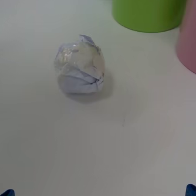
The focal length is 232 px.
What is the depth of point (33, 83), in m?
0.368
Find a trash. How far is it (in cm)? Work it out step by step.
Position in the image: (80, 72)
Endpoints: (75, 42), (84, 94)
Apparent span = √((84 - 75)² + (94 - 42)²) = 53 px
True span ≈ 7.1 cm
Distance from the camera = focal length × true span / apparent span = 232 × 7.1 / 53 = 31.1 cm
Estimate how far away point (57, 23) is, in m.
0.467
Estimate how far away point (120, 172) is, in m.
0.278
